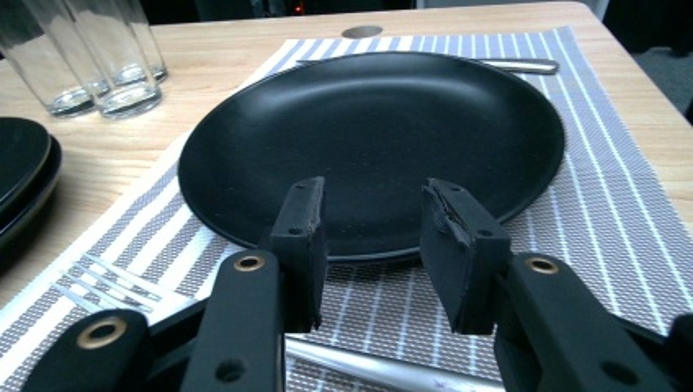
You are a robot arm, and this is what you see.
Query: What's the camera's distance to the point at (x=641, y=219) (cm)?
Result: 16.4 cm
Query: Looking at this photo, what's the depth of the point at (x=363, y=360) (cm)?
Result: 12.6 cm
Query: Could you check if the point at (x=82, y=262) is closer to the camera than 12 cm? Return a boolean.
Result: false
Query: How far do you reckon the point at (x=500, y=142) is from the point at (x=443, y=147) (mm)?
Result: 31 mm
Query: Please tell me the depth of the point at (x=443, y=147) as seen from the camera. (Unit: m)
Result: 0.210 m
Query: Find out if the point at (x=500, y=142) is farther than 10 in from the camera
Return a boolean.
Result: false
